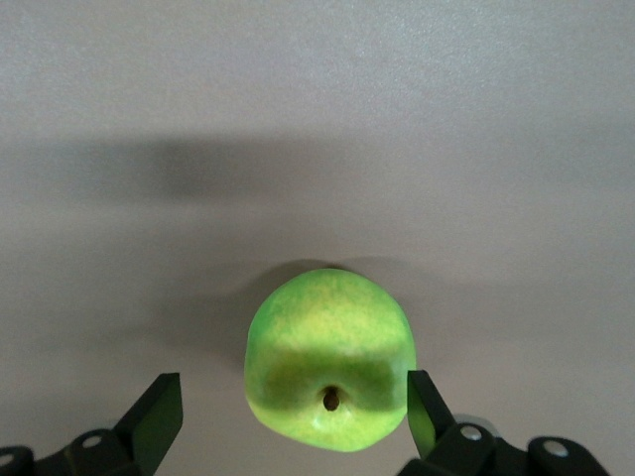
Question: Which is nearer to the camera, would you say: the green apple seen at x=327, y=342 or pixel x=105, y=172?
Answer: the green apple seen at x=327, y=342

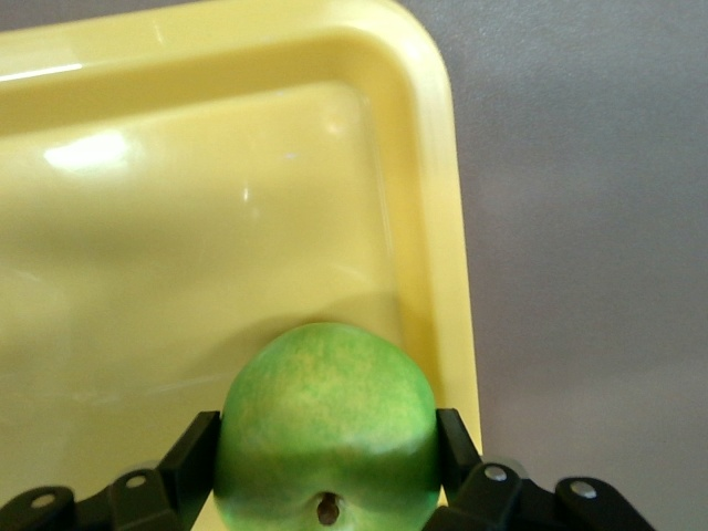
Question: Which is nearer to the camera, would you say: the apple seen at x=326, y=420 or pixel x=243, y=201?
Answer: the apple seen at x=326, y=420

